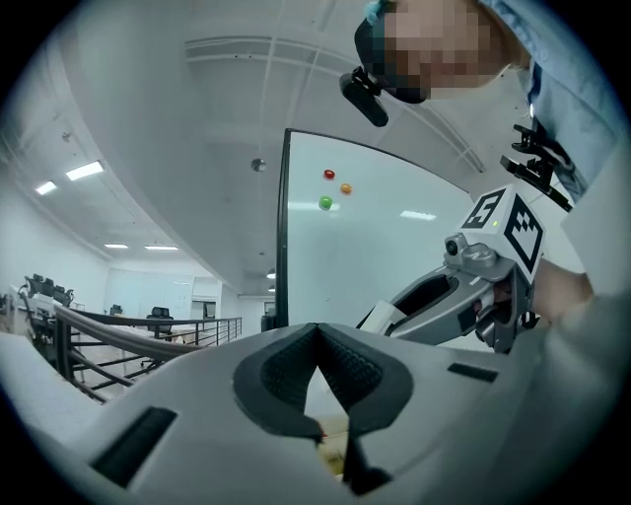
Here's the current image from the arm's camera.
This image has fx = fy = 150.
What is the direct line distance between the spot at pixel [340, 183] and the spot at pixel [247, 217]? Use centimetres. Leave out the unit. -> 311.3
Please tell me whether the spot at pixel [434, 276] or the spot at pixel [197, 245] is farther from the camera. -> spot at pixel [197, 245]
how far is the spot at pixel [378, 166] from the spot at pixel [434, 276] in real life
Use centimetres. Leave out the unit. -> 44.9
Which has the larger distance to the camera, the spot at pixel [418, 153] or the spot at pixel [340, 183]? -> spot at pixel [418, 153]
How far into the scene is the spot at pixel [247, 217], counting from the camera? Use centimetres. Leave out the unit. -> 300.0
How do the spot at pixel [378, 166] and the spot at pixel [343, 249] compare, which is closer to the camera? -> spot at pixel [343, 249]
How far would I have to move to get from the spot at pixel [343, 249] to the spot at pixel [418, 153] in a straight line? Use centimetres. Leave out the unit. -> 316.7
